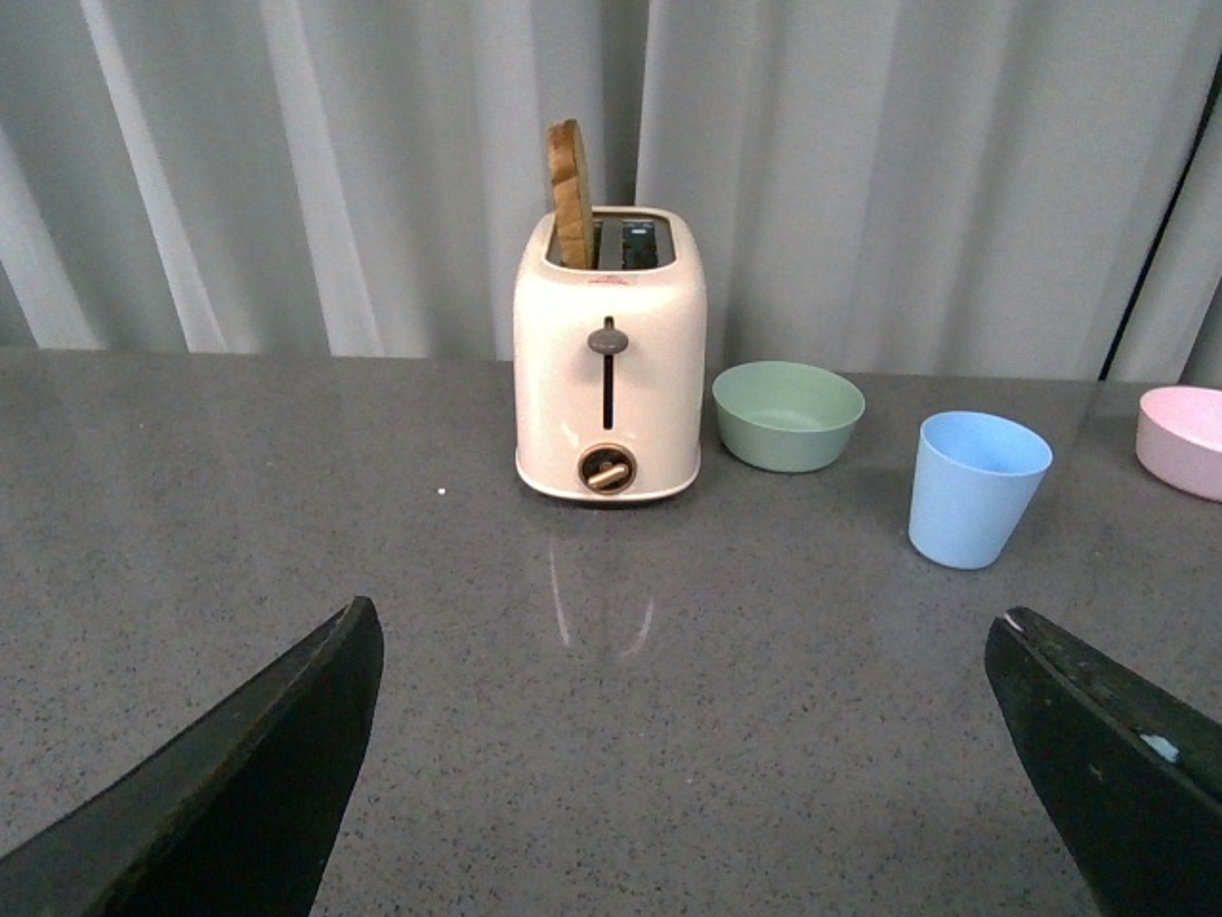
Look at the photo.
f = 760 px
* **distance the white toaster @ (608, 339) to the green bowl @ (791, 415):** 257 millimetres
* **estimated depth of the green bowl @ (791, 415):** 650 millimetres
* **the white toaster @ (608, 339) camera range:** 448 millimetres
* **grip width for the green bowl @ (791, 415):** 115 millimetres
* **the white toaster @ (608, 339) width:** 121 millimetres
